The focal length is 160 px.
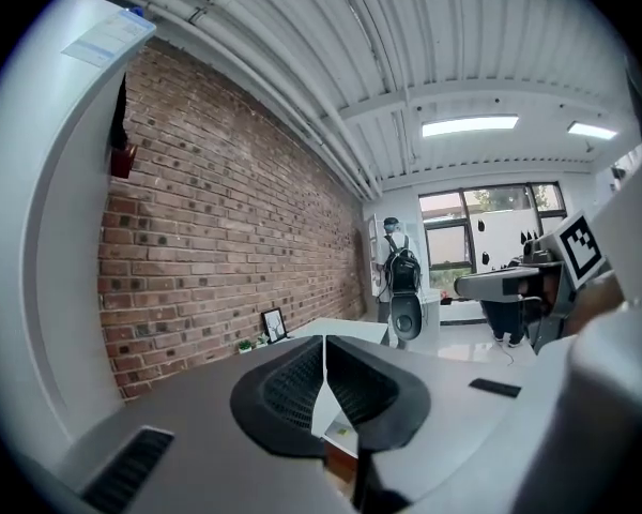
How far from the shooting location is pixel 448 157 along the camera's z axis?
2079 millimetres

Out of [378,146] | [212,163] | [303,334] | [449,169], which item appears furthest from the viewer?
[449,169]

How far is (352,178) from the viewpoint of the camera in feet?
7.516

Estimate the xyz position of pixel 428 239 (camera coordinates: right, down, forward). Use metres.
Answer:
(2.116, -0.358, 2.843)

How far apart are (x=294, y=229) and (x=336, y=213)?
916 mm

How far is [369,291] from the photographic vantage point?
8.931ft

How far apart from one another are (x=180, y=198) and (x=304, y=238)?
0.947 meters

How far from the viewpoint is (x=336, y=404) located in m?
0.403

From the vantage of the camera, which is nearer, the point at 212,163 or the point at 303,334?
the point at 212,163

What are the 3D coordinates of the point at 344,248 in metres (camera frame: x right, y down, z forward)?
(0.304, -0.107, 2.124)

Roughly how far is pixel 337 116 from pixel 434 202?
2.648 metres

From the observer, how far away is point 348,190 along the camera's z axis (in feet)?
8.410

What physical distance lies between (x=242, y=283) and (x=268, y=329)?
31.6 centimetres

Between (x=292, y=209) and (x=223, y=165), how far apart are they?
0.612 m

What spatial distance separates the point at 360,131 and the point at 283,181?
1413 mm

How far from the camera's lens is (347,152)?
1774mm

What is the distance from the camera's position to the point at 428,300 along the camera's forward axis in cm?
202.0

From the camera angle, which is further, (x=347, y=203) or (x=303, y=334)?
(x=347, y=203)

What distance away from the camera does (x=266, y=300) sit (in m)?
0.960

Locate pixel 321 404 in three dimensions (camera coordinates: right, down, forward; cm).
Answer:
(0.2, 46.9, 40.7)

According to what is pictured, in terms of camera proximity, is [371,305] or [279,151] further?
[371,305]

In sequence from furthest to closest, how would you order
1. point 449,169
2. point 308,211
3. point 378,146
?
point 449,169
point 378,146
point 308,211

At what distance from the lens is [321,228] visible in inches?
64.91
